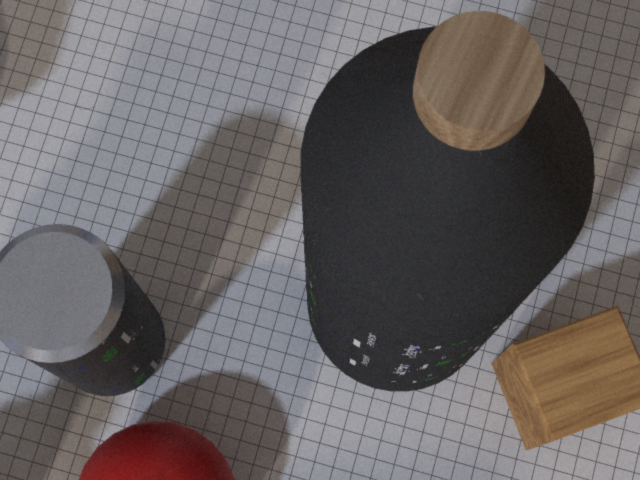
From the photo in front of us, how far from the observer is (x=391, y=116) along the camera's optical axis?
1.054ft

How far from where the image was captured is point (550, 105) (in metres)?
0.334

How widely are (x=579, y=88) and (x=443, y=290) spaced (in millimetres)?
298

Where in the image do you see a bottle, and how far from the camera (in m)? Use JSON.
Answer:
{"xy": [437, 196], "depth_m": 0.322}

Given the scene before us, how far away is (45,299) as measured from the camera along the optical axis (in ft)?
1.500

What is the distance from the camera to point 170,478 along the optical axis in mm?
512

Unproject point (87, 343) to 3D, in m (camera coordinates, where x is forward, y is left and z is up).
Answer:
(0.455, 0.086, -0.038)

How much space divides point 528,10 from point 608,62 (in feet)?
0.159

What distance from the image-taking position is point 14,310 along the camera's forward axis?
456 millimetres

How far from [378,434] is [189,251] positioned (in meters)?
0.127

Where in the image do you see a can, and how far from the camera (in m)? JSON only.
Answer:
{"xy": [77, 311], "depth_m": 0.456}

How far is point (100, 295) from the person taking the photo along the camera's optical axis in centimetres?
45.8

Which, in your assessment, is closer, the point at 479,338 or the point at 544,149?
the point at 544,149

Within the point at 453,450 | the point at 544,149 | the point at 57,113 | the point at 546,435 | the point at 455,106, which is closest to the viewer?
the point at 455,106

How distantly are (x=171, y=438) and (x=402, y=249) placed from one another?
0.718 feet

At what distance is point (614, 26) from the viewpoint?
24.60 inches

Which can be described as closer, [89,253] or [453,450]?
[89,253]

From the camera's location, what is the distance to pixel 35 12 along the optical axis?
626mm

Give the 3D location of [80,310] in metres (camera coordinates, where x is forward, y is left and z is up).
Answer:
(0.456, 0.089, -0.026)
